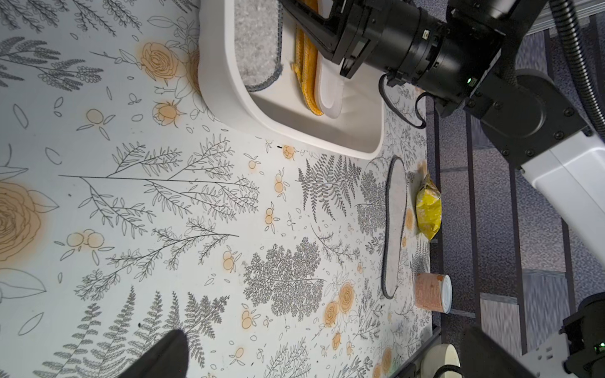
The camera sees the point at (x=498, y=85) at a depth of 0.219 m.
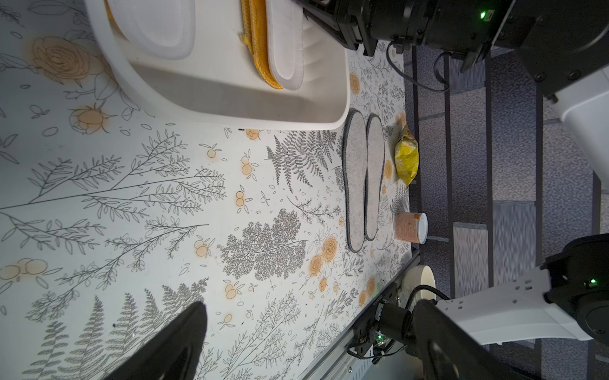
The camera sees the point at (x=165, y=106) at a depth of 0.133 m.
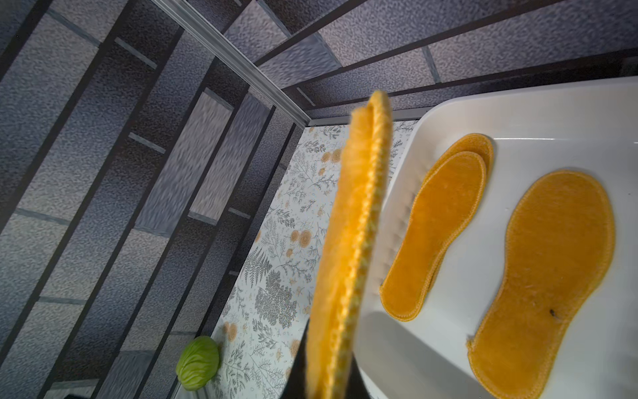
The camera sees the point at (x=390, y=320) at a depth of 0.326 m.
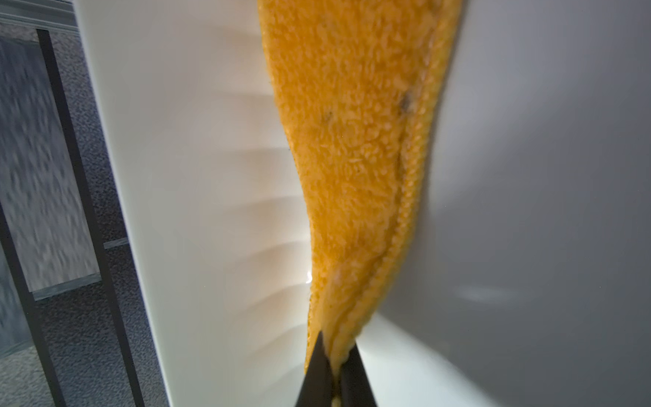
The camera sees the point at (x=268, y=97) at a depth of 0.105 m.
